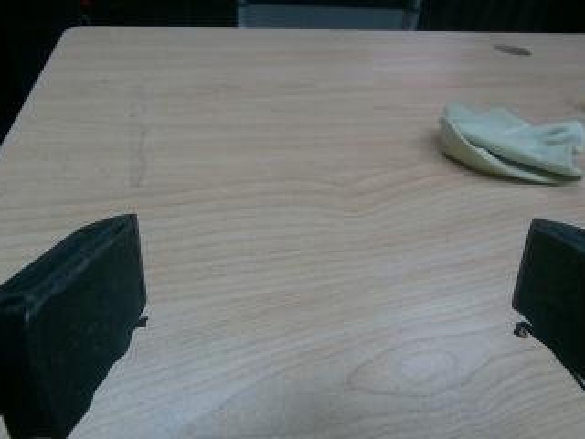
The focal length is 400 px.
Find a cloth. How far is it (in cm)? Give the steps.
Location: (503, 147)
Endpoints: (441, 132), (574, 154)
Span in pixels = √((574 - 441)² + (154 - 132)²) = 135 px
Real span ≈ 8.5 cm
Depth = focal length × real span / span in pixels = 400 × 8.5 / 135 = 25.2 cm
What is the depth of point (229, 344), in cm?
15.1
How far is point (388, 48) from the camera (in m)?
0.501
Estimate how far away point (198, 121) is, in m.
0.297
